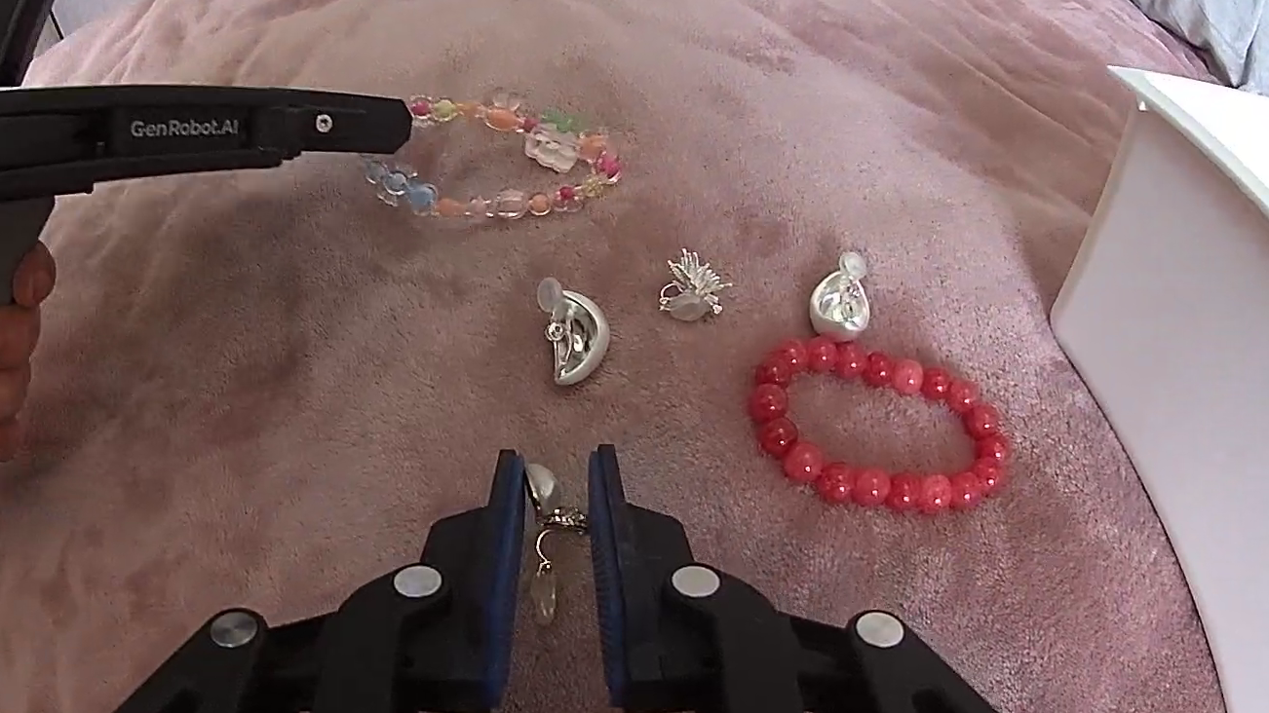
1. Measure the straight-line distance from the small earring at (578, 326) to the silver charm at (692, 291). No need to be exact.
3 cm
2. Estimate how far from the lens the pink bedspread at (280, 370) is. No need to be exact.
17 cm
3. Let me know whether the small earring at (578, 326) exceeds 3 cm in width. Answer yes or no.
No
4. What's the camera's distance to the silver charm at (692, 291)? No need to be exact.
17 cm
